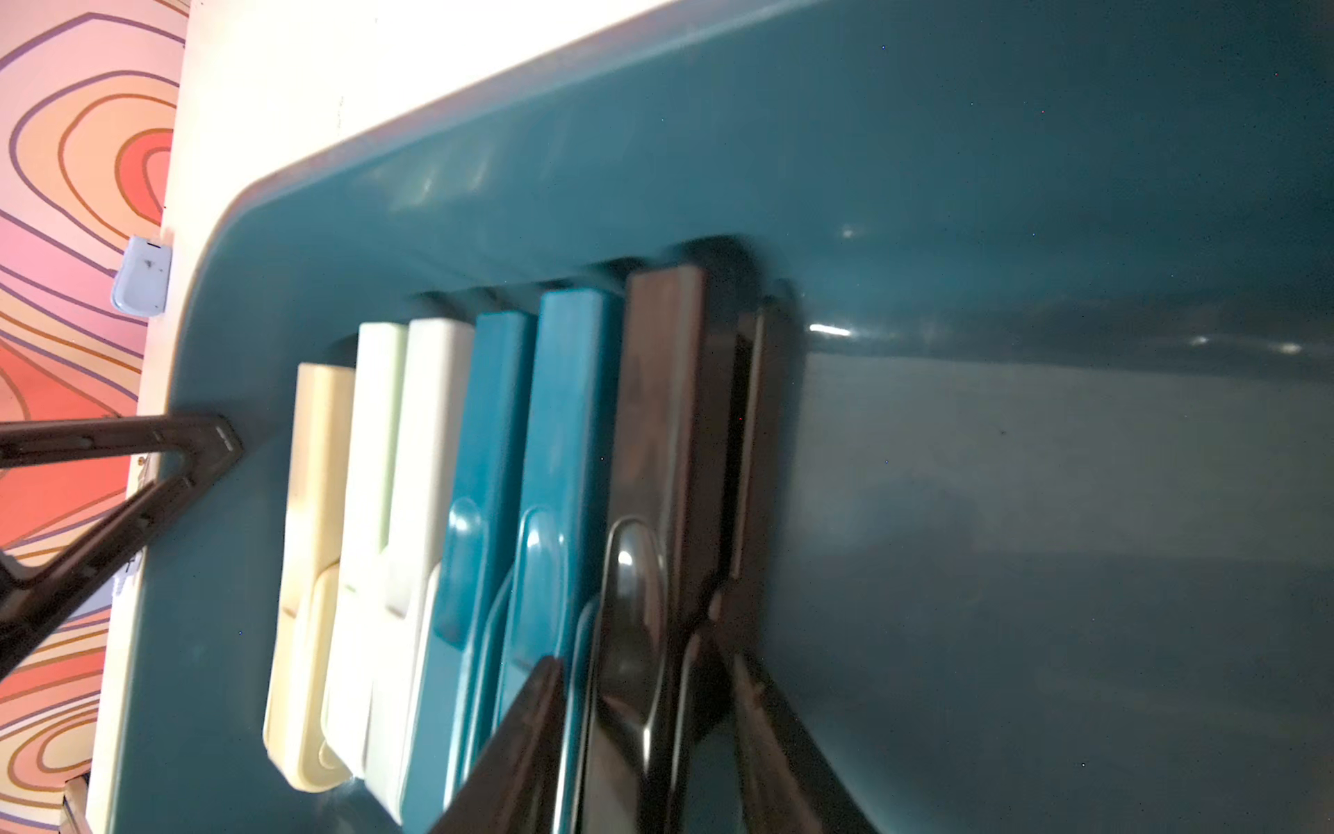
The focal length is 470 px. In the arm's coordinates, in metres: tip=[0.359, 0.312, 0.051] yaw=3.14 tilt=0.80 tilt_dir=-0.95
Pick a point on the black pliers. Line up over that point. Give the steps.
Black pliers: pixel (657, 449)
Going straight down, the gripper lands at: (650, 683)
Gap right in the picture ≈ 0.006 m
Gap up in the picture ≈ 0.043 m
Picture right, in the arm's axes = (cos(yaw), sin(yaw)) = (cos(3.14), sin(3.14)) = (-1.000, 0.002)
Picture up, in the arm's axes = (-sin(yaw), cos(yaw)) = (-0.002, -1.000)
Move = gap right · picture right + gap up · picture up = 0.006 · (-1.000, 0.002) + 0.043 · (-0.002, -1.000) = (-0.006, -0.043) m
Target = tip + move = (0.359, 0.312) + (-0.006, -0.043) = (0.353, 0.269) m
Length of the move = √((-0.006)² + (-0.043)²) = 0.043 m
Lined up before moving (within 0.02 m)? 0.043 ≥ 0.02, so no
